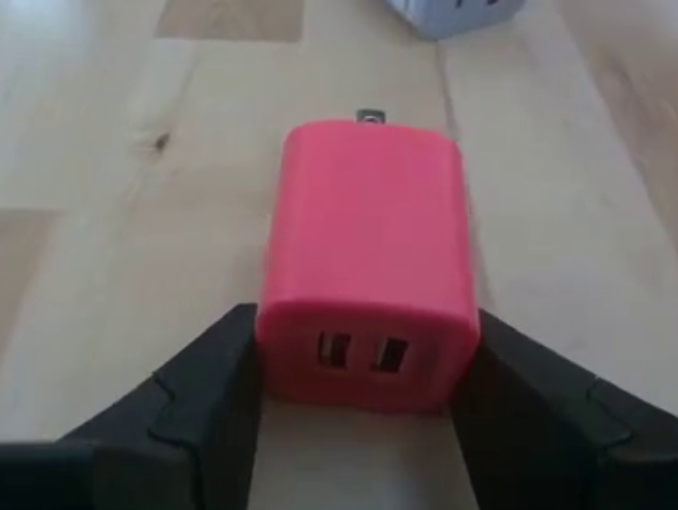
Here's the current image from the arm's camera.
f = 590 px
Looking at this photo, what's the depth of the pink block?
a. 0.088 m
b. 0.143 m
a
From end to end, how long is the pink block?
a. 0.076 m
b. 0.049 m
b
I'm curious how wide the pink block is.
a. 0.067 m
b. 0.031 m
b
